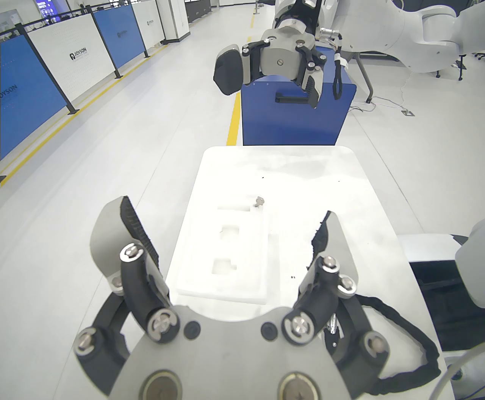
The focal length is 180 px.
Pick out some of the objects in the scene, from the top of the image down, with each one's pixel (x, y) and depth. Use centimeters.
- white barrier panel: [147, 16]; 399.3 cm
- blue barrier panel: [118, 27]; 327.2 cm
- white barrier panel: [73, 49]; 251.8 cm
- small metal screw: [132, 251]; 8.1 cm
- small metal screw: [347, 283]; 7.8 cm
- small metal screw: [161, 324]; 5.9 cm
- small metal screw: [300, 327]; 5.9 cm
- small metal screw: [85, 340]; 6.2 cm

